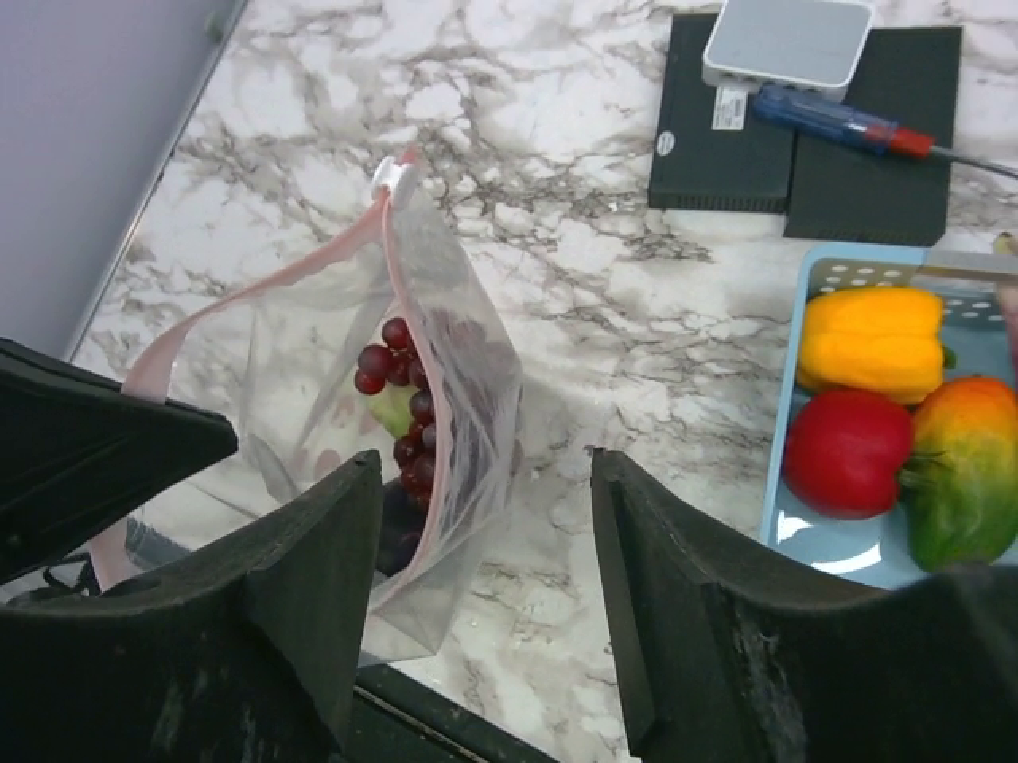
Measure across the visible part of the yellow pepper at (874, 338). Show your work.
Physical size ~ 6.4 cm
Edge pixels: (868, 389), (881, 286)
Size in pixels = sqrt((881 - 868)**2 + (389 - 286)**2) = 104 px
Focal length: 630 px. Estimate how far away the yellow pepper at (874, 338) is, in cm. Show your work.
Depth = focal length * physical size / size in pixels = 630 * 6.4 / 104 = 38.8 cm
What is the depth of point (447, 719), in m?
0.454
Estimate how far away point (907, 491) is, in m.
0.378
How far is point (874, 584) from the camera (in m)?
0.398
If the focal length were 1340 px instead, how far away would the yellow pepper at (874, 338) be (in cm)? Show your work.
Depth = focal length * physical size / size in pixels = 1340 * 6.4 / 104 = 82.5 cm
